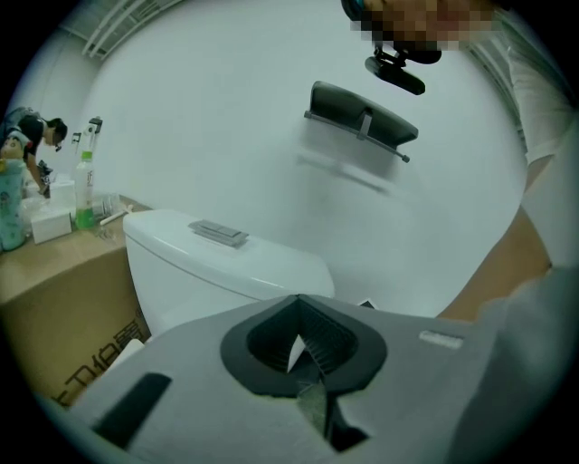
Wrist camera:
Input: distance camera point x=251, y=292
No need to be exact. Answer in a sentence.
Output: The camera's distance to point x=251, y=292 comes out to 14 centimetres.
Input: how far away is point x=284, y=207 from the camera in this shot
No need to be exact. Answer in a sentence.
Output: The z-distance from the camera to point x=284, y=207 is 38 centimetres.
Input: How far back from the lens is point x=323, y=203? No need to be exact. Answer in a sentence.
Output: The camera is separated from point x=323, y=203 by 38 centimetres.
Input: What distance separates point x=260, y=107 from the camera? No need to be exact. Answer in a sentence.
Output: The estimated depth of point x=260, y=107 from the camera is 32 centimetres.
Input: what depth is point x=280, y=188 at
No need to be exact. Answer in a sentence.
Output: From where the picture was taken, point x=280, y=188 is about 37 centimetres away.
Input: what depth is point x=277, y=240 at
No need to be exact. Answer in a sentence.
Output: Point x=277, y=240 sits 40 centimetres from the camera.
